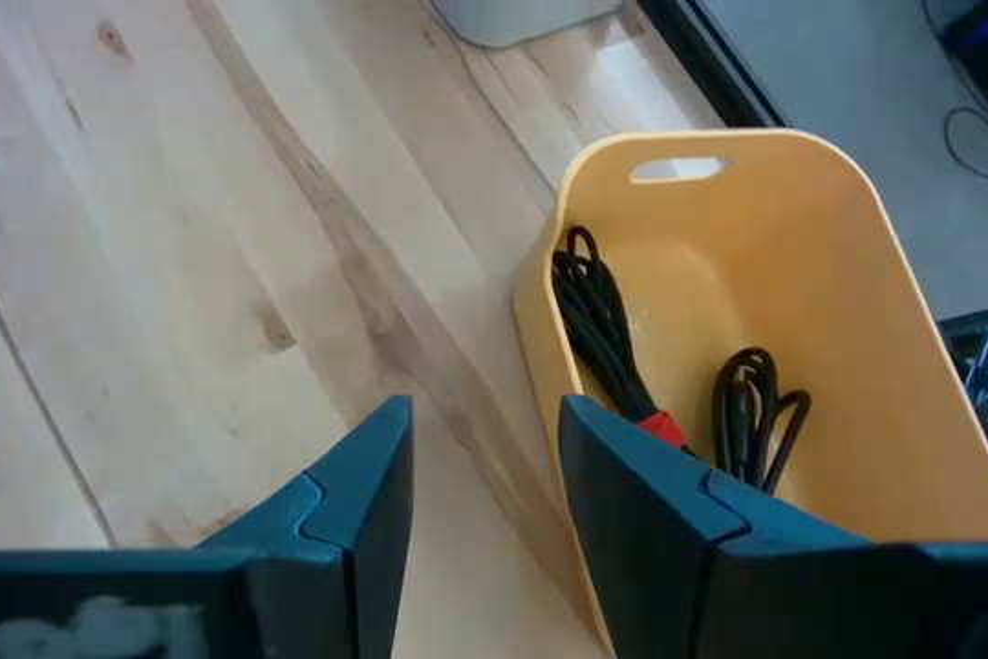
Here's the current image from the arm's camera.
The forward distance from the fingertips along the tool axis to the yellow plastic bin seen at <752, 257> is 7 in.
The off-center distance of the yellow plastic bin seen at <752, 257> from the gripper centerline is 5 in to the right.
